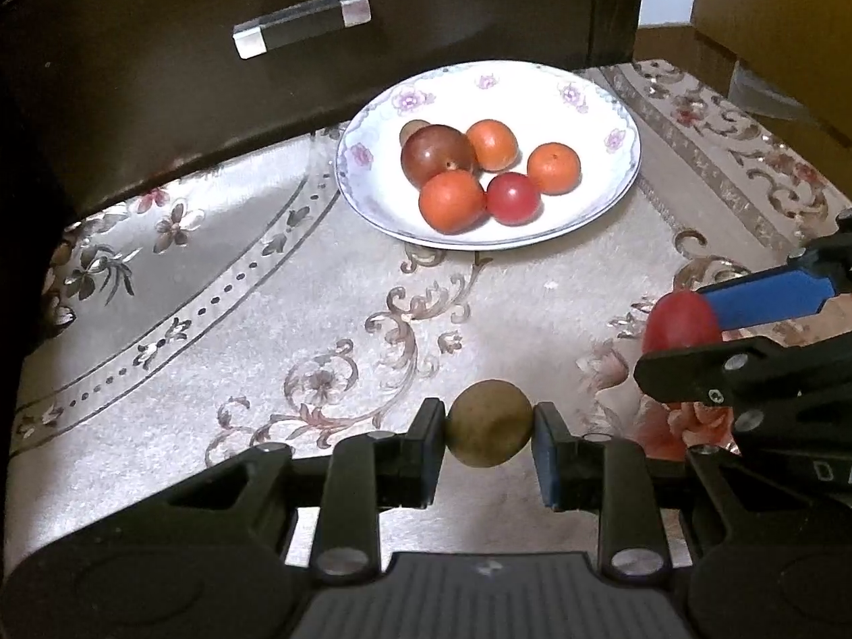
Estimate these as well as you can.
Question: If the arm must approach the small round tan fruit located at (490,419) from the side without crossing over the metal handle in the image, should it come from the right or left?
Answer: Right

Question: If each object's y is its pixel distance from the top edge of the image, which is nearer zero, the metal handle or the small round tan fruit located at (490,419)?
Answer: The metal handle

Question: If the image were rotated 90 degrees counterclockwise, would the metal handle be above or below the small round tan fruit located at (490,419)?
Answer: Below

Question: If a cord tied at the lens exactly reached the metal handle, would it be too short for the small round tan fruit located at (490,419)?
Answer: No

